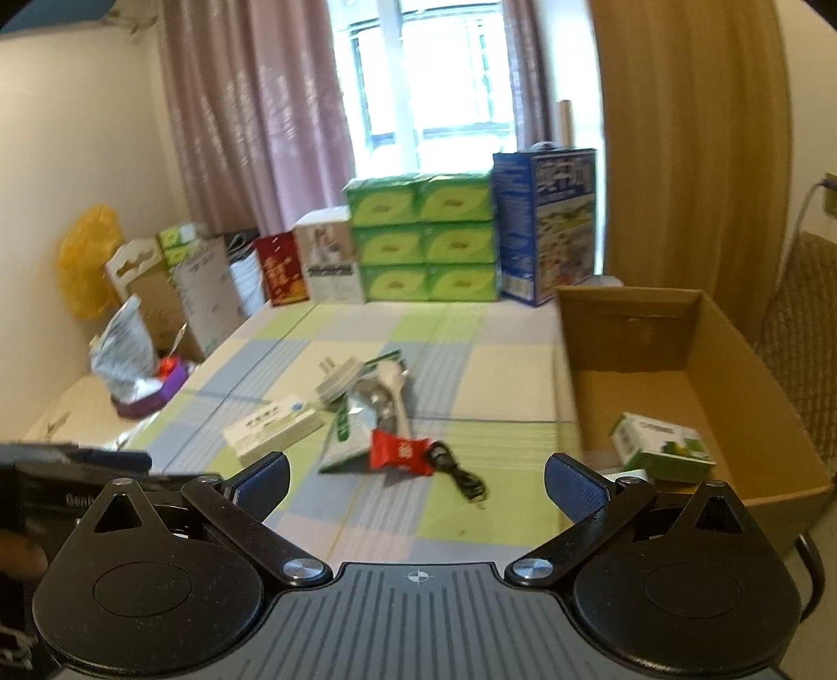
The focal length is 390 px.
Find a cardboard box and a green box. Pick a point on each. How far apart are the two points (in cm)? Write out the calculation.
Cardboard box: at (544, 192), depth ≈ 59.1 cm
Green box: at (454, 241), depth ≈ 67.6 cm
Difference across the image ≈ 16.3 cm
Depth difference = 67.6 - 59.1 = 8.5 cm
Total distance = √(difference across the image² + depth difference²) = √(16.3² + 8.5²) = 18.4 cm
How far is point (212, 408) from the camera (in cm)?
56.7
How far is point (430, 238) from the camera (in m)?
0.68
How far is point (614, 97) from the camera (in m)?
0.56
